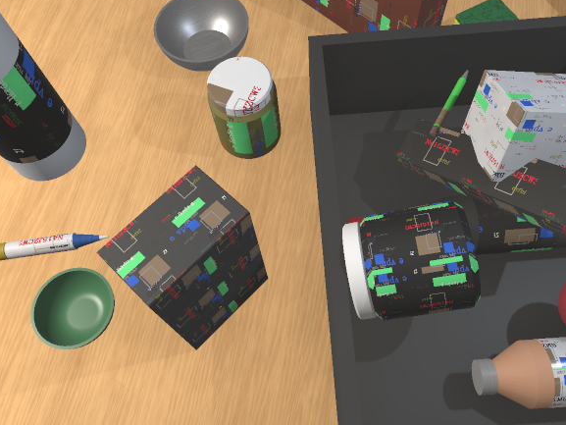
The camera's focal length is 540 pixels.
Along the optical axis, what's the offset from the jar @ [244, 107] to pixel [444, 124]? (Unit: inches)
3.4 inches
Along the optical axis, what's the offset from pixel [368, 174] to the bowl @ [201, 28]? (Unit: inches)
3.9 inches
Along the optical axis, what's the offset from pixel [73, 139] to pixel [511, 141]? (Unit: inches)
-6.6 inches
